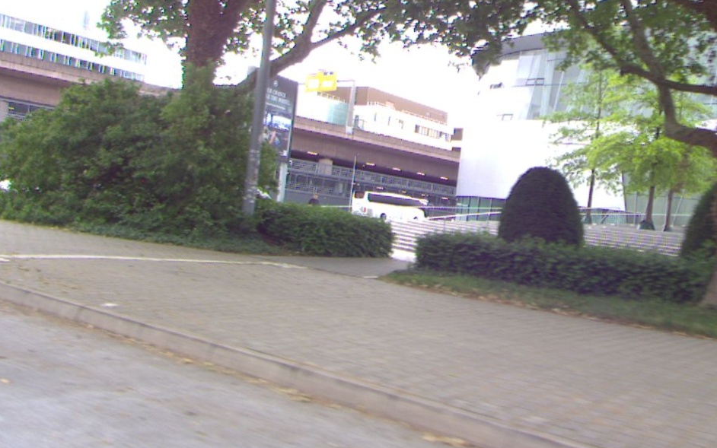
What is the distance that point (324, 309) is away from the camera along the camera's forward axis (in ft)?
31.0

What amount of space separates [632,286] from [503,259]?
277cm

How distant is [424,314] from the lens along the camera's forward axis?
986cm

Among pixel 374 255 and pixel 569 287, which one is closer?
pixel 569 287

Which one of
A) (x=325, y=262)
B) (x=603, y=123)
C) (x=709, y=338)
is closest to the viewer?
(x=709, y=338)

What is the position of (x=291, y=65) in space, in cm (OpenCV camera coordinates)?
(-172, -406, 2060)

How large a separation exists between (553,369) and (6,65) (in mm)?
84391

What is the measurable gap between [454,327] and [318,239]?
382 inches

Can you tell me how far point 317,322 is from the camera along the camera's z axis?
8384 millimetres

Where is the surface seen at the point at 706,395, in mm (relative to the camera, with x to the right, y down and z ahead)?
(3061, 1459, 6214)

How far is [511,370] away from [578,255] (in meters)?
8.24

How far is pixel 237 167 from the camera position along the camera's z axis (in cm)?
2098

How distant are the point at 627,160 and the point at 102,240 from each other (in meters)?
29.6

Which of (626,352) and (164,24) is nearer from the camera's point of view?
(626,352)

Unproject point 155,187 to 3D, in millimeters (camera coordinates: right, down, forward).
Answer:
(-5379, -945, 21547)

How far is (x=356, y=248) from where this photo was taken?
19.5 metres

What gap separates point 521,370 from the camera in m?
6.70

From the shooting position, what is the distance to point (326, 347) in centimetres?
711

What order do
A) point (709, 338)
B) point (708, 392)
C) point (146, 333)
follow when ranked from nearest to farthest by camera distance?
point (708, 392) < point (146, 333) < point (709, 338)

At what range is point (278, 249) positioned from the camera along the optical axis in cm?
1801

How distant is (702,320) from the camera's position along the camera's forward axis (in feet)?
37.0

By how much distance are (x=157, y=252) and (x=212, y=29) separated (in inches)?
296

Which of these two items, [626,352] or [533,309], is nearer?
[626,352]
